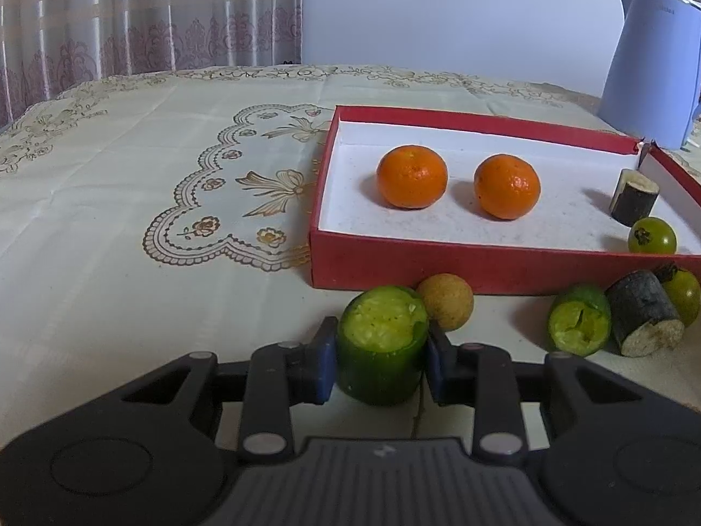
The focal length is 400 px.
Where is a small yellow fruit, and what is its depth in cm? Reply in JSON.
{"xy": [447, 298], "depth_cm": 17.2}
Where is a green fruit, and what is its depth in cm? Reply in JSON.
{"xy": [580, 316], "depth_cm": 16.4}
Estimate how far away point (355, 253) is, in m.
0.183
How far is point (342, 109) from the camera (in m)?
0.331
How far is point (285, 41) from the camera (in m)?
1.253
